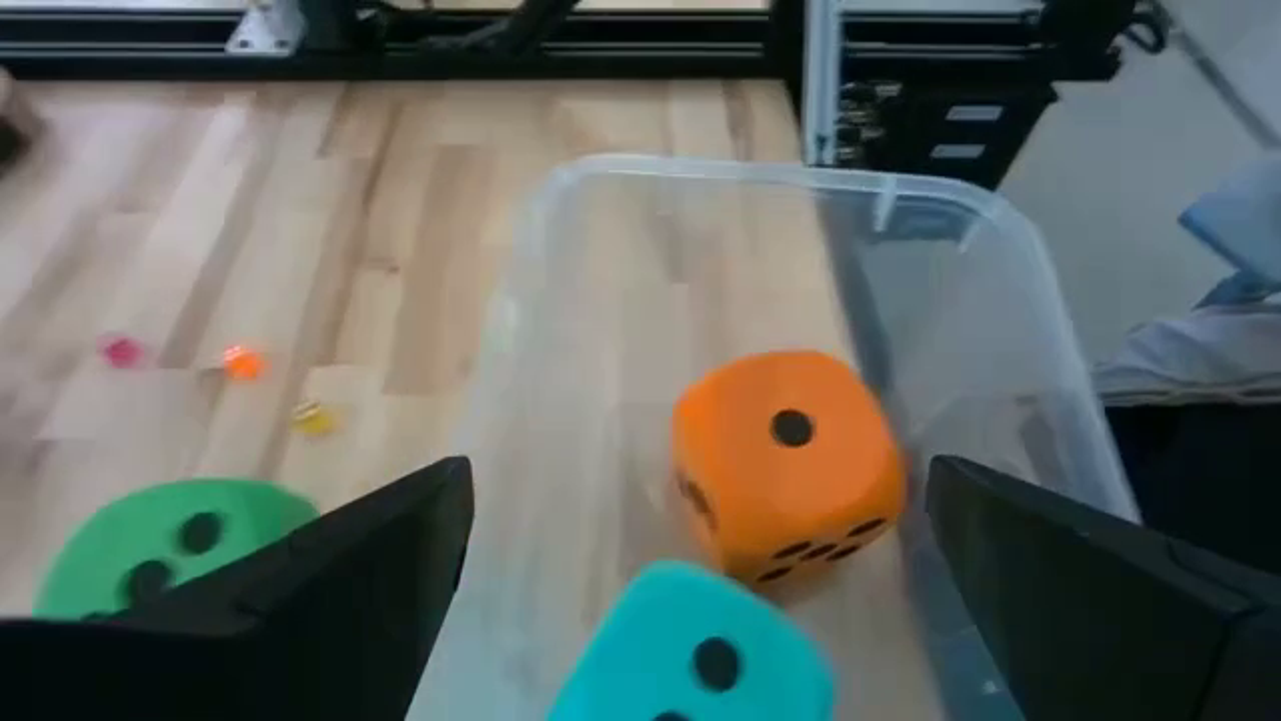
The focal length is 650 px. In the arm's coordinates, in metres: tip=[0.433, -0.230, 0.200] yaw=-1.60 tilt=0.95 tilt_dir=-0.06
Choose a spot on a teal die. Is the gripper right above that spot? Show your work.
Teal die: at (689, 651)
Spot straight below the gripper: (664, 640)
Error right in the picture ≈ 0.008 m
Error up in the picture ≈ -0.003 m
Picture right, in the arm's axes = (cos(yaw), sin(yaw)) = (cos(-1.60), sin(-1.60)) = (-0.029, -1.000)
Picture up, in the arm's axes = (-sin(yaw), cos(yaw)) = (1.000, -0.029)
Move = error right × picture right + error up × picture up = 0.008 × (-0.029, -1.000) + (-0.003) × (1.000, -0.029) = (-0.003, -0.008) m
Target = tip + move = (0.433, -0.230) + (-0.003, -0.008) = (0.430, -0.238) m
Length of the move = √((-0.003)² + (-0.008)²) = 0.009 m
Lined up (within 0.02 m)? 0.009 < 0.02, so yes
